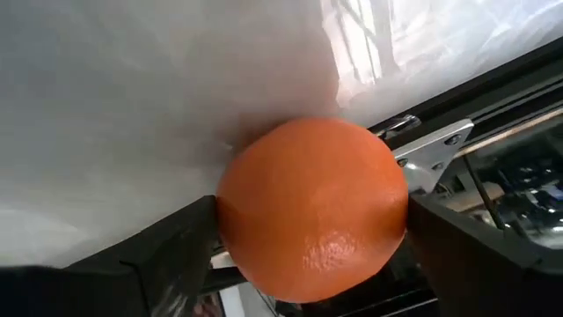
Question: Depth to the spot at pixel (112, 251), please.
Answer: Somewhere near 6.6 cm.

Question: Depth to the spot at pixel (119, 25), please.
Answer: Somewhere near 6.9 cm.

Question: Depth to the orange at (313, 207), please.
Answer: Somewhere near 8.8 cm.

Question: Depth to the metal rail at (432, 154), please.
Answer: Somewhere near 17.0 cm.

